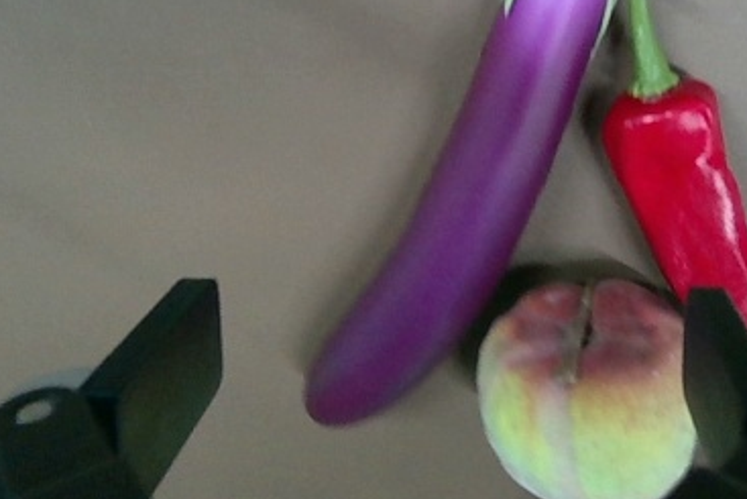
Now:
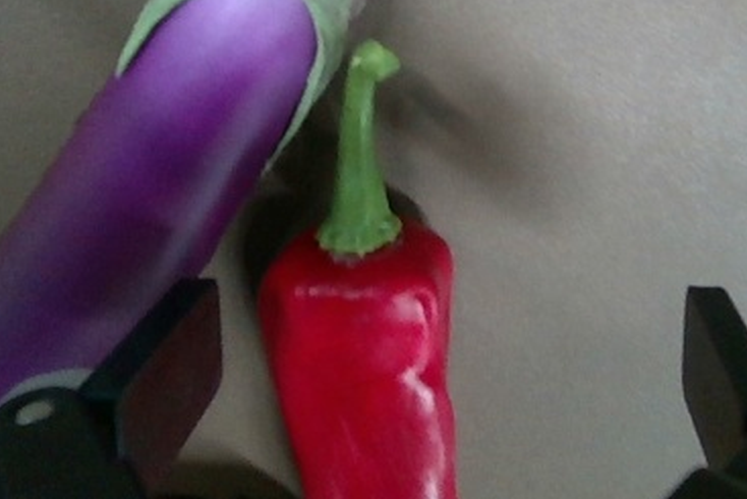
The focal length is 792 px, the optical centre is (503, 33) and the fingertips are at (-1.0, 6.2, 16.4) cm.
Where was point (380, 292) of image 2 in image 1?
[675, 113]
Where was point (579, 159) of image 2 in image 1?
out of view
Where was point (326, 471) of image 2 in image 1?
[663, 228]
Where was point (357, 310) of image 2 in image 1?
[664, 126]
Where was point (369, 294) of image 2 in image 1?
[669, 115]
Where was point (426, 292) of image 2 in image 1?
[703, 108]
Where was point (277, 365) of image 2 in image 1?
[622, 171]
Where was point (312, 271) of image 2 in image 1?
[633, 110]
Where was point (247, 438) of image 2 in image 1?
[603, 239]
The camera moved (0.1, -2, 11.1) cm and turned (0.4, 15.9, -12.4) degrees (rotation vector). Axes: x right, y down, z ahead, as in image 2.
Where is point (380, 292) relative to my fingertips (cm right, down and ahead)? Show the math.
In image 1: (675, 113)
Lens distortion: small
With the camera's turn undone = (675, 113) rotated by (-0.4, -15.9, 12.4) degrees = (433, 128)
Disparity in y = 128 - 292 = -164 px
Pixels from centre = 128 - 33 = 95 px
Depth = (focal length * move down - pixels from centre * move ahead) / disparity = (792 * (-2) - 95 * 11.1) / (-164) = (-1584 - 1054.5) / (-164) = -2638.5 / (-164) = 16.1 cm
Right of the camera = (x - centre x) * depth / focal length = (380 - 503) * 16.1 / 792 = -2.5 cm
Down from the camera = (y - centre y) * depth / focal length = (292 - 33) * 16.1 / 792 = 5.3 cm
From the fingertips = (right, down, depth) - fingertips = (-2.5, 5.3, 16.1) - (-1.0, 6.2, 16.4) = (-1.5, -0.9, -0.3) cm
Between the fingers? maybe
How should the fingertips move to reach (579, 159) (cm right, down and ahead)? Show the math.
In image 1: out of view, so can't triangulate
Depth ≈ 19.1 cm
Right of the camera = (x - centre x) * depth / focal length = (579 - 503) * 19.1 / 792 = 1.8 cm
Down from the camera = (y - centre y) * depth / focal length = (159 - 33) * 19.1 / 792 = 3.0 cm
From the fingertips = (right, down, depth) - fingertips = (1.8, 3.0, 19.1) - (-1.0, 6.2, 16.4) = (2.8, -3.2, 2.7) cm
Between the fingers? no
